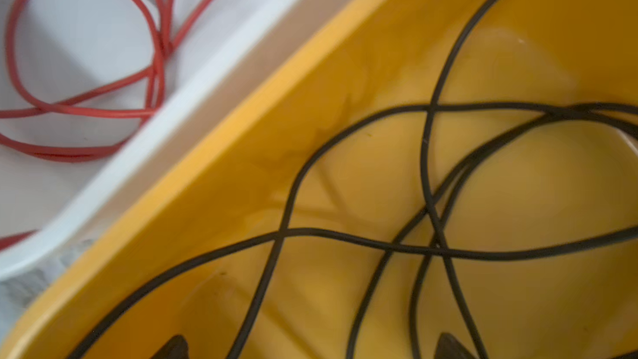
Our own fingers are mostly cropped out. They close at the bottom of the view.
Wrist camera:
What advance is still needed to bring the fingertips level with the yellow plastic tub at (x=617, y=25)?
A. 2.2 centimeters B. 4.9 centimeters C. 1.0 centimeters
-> B. 4.9 centimeters
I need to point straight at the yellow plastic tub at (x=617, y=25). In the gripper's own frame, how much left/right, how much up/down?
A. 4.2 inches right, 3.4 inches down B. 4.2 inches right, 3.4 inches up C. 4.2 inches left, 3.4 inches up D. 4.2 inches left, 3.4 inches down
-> B. 4.2 inches right, 3.4 inches up
